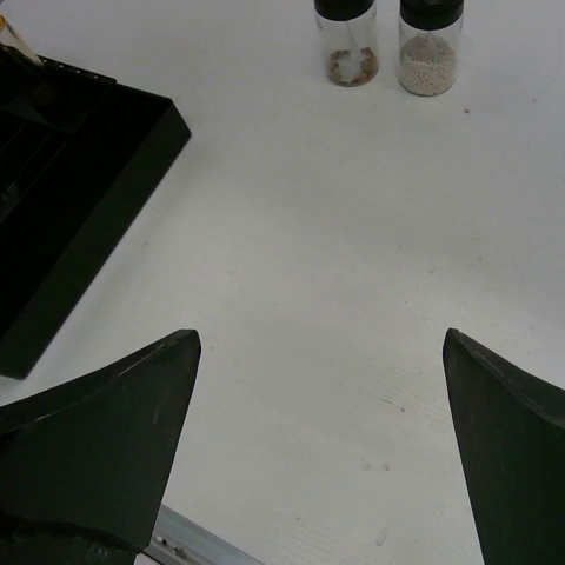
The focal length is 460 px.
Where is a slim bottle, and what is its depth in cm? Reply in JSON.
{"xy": [345, 20], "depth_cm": 45.9}
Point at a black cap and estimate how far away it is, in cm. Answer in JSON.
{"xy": [429, 20], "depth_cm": 43.5}
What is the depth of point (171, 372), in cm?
12.7
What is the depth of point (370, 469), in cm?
37.8
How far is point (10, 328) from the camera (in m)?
0.406
